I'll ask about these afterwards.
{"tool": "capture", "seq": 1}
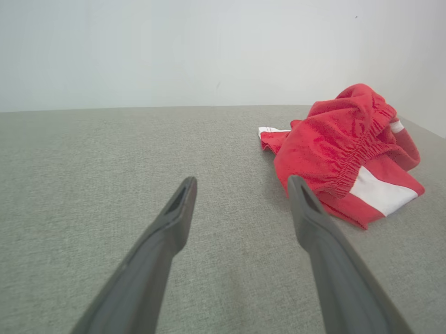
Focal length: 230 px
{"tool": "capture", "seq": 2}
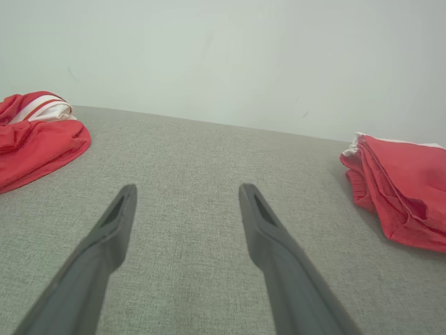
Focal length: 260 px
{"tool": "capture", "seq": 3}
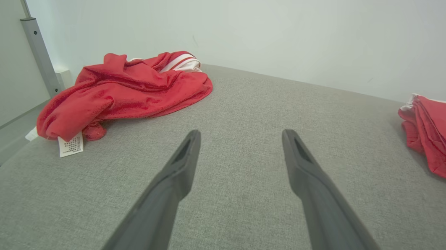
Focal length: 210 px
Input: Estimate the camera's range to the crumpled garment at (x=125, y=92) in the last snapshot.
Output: about 29.4 cm
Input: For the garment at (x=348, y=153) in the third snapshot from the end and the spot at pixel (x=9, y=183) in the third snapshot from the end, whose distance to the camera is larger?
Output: the spot at pixel (x=9, y=183) in the third snapshot from the end
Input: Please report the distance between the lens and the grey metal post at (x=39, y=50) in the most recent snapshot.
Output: about 76.9 cm
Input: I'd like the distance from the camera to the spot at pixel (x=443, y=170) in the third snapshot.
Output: about 23.4 cm
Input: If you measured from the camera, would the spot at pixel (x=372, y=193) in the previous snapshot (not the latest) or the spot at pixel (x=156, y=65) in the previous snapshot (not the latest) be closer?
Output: the spot at pixel (x=372, y=193) in the previous snapshot (not the latest)
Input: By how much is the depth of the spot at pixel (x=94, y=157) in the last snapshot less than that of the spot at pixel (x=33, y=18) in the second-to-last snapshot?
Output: 27.6 cm
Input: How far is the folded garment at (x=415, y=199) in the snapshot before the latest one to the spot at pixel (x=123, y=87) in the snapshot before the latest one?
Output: about 61.1 cm
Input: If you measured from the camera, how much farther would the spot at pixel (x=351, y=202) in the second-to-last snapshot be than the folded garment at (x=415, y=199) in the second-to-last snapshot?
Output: about 5.9 cm
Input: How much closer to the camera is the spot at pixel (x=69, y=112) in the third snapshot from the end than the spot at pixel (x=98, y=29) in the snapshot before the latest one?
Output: 18.1 cm
